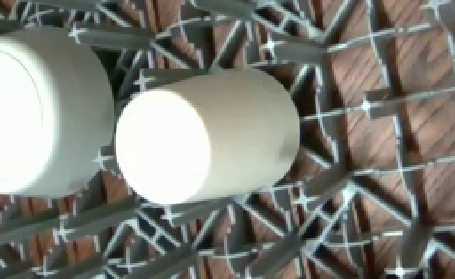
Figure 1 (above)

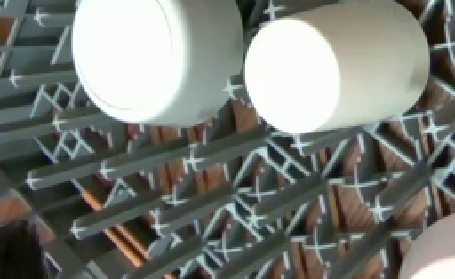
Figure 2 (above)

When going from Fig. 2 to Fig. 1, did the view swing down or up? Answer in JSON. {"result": "up"}
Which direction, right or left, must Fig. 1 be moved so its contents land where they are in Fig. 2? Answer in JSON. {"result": "right"}
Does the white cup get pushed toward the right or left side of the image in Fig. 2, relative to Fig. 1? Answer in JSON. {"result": "right"}
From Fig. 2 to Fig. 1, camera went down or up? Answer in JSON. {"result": "up"}
